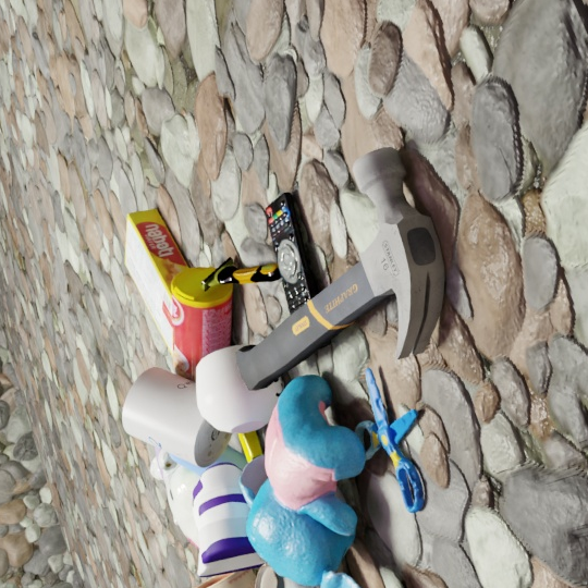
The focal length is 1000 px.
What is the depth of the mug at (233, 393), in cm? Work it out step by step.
Edges: (237, 346), (237, 433)
True size across the line of sight ~ 9.1 cm
Size in pixels = 433 - 346 = 87 px
Distance from the camera = focal length * true size / size in pixels = 1000 * 9.1 / 87 = 104.6 cm
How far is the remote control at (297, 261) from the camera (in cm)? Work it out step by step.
Edges: (279, 194), (308, 301)
True size across the line of sight ~ 9.9 cm
Size in pixels = sqrt((308 - 279)**2 + (301 - 194)**2) = 111 px
Distance from the camera = focal length * true size / size in pixels = 1000 * 9.9 / 111 = 89.2 cm
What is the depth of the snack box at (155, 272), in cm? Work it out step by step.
Edges: (132, 212), (173, 355)
True size across the line of sight ~ 18.4 cm
Size in pixels = sqrt((173 - 132)**2 + (355 - 212)**2) = 149 px
Distance from the camera = focal length * true size / size in pixels = 1000 * 18.4 / 149 = 123.5 cm
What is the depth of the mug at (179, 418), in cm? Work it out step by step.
Edges: (127, 392), (228, 443)
True size across the line of sight ~ 12.7 cm
Size in pixels = sqrt((228 - 127)**2 + (443 - 392)**2) = 113 px
Distance from the camera = focal length * true size / size in pixels = 1000 * 12.7 / 113 = 112.4 cm
